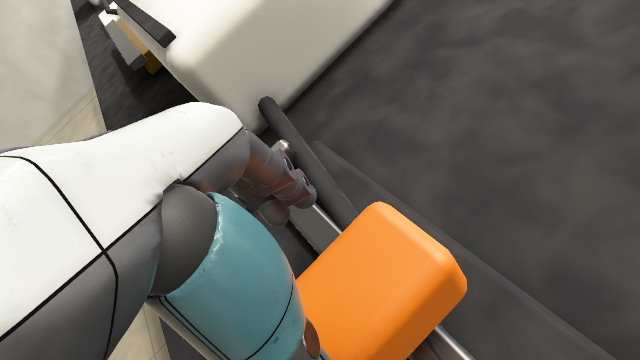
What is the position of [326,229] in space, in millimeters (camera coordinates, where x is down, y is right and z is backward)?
(41, 5, -298)

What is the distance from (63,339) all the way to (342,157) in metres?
0.35

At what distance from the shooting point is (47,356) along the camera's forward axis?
0.06 m

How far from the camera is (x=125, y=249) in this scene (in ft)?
0.25

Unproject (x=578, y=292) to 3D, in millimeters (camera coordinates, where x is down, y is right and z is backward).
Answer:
(71, 163, -229)

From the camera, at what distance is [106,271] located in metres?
0.07

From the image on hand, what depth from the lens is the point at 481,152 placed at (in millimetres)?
317

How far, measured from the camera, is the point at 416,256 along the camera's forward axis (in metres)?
0.18

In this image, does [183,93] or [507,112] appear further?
[183,93]

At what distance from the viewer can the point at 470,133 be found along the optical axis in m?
0.33

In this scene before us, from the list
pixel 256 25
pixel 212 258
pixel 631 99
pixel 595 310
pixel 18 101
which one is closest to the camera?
pixel 212 258

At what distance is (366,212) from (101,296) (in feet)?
0.50

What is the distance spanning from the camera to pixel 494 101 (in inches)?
13.37

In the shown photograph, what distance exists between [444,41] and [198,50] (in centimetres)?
27.9

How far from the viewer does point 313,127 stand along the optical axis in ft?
1.49

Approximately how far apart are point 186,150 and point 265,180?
0.09 m

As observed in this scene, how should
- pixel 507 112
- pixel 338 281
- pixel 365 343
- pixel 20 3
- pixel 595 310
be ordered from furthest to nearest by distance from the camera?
pixel 20 3, pixel 507 112, pixel 595 310, pixel 338 281, pixel 365 343

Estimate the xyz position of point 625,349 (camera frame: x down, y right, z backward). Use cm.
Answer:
(9.5, 17.2, -20.4)

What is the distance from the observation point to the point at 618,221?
239mm

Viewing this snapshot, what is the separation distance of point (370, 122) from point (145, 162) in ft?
1.10

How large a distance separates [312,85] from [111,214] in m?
0.45

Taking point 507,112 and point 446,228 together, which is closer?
point 446,228
